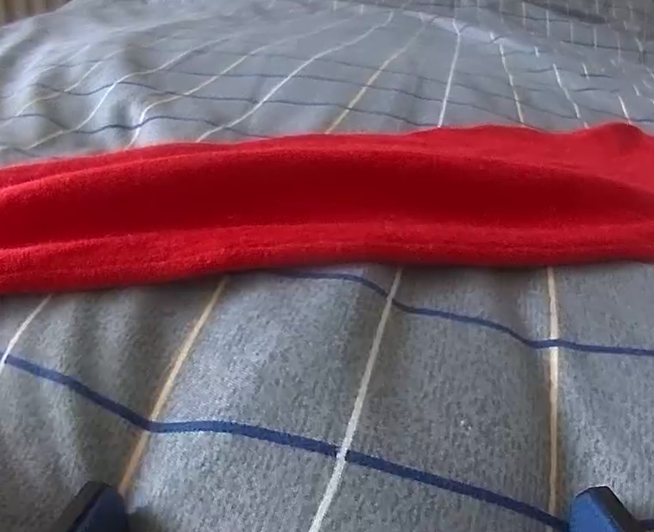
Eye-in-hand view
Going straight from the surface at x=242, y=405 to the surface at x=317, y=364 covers 2cm.
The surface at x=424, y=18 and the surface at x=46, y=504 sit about 75cm from each other.
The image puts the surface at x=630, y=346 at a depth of 12cm.
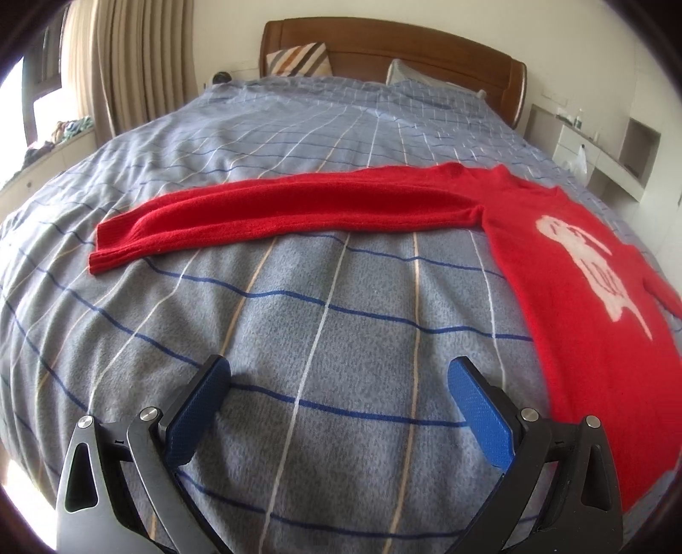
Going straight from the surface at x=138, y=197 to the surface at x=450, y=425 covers 31cm.
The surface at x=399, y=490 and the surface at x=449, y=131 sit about 76cm from each other.
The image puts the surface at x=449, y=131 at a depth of 58cm.
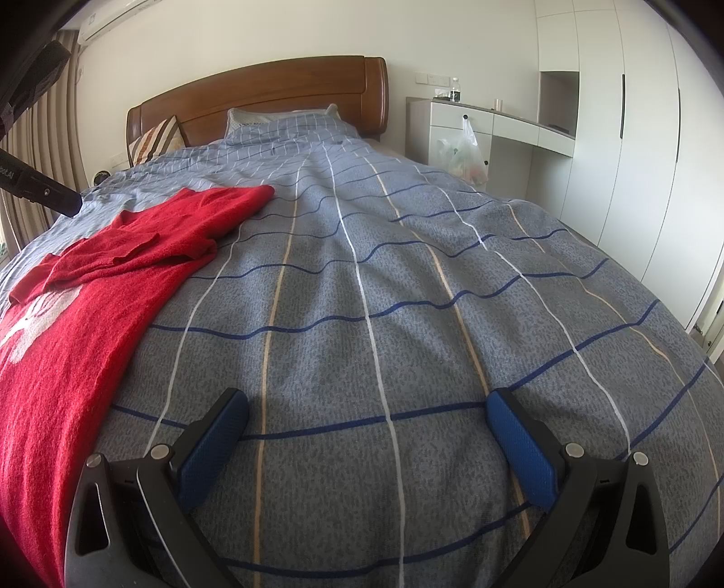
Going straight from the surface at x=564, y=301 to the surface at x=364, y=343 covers 10cm.
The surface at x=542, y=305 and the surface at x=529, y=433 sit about 8cm from each other.
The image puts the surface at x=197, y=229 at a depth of 17cm.
